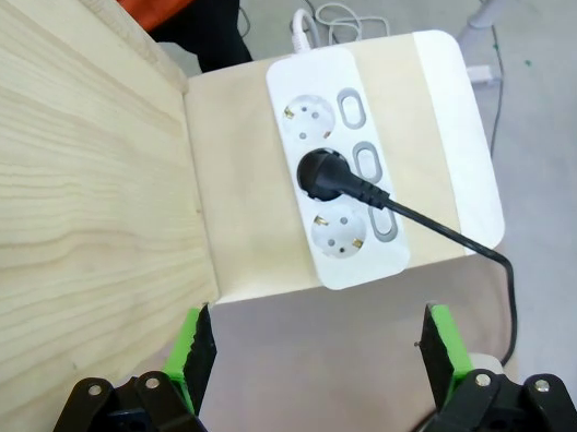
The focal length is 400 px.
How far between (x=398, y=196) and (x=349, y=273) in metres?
0.084

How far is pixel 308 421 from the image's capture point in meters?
0.367

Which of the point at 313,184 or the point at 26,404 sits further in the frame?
the point at 313,184

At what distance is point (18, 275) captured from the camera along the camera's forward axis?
105mm

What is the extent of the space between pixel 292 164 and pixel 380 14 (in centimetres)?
131.2

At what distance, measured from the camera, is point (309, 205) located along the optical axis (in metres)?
0.281

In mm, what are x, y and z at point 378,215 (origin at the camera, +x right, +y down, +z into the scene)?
(64, 0, 277)

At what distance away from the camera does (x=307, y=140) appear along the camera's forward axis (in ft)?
0.929

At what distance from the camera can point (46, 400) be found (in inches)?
3.98

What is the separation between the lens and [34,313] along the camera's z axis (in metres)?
0.109

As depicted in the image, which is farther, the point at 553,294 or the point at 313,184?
the point at 553,294

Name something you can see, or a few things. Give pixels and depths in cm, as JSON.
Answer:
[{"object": "white power strip", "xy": [337, 254], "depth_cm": 27.7}]

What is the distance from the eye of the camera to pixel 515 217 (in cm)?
124.5

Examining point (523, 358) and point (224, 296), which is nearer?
point (224, 296)

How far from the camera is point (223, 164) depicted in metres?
0.330

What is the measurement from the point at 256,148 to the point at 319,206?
0.084 metres

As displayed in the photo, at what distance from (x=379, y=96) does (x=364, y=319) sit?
0.205 metres

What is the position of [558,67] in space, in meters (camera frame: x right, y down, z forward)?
(1.078, -0.598, 1.247)
